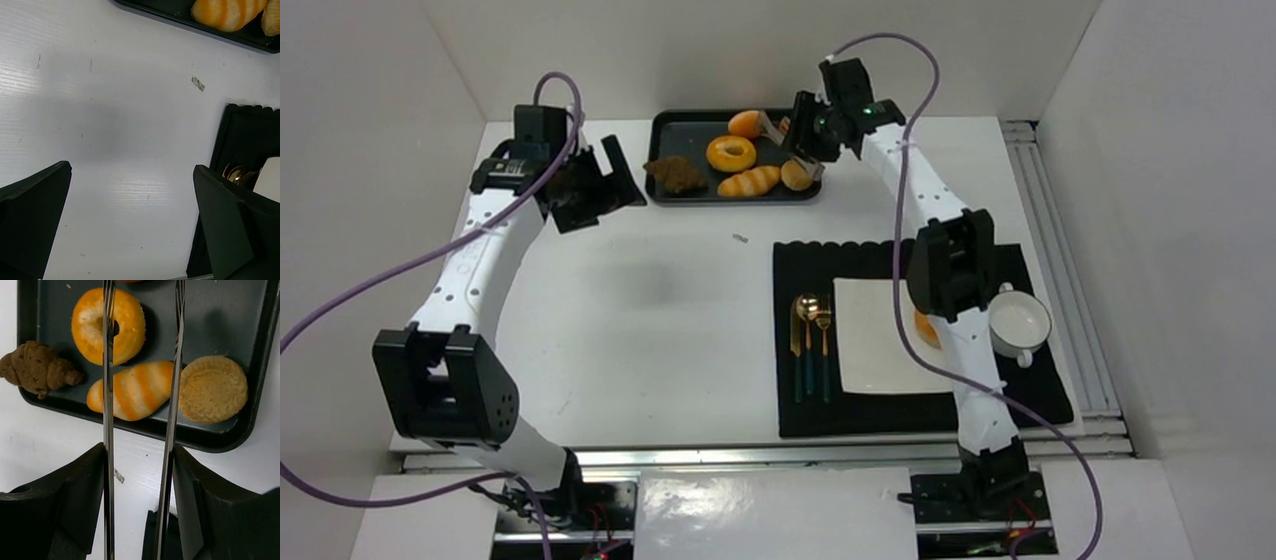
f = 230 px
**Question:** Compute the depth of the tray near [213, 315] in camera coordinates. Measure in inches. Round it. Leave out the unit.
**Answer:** 9

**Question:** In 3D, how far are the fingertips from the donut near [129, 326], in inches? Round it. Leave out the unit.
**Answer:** 6

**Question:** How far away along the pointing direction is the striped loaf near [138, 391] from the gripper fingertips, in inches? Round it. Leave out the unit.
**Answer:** 4

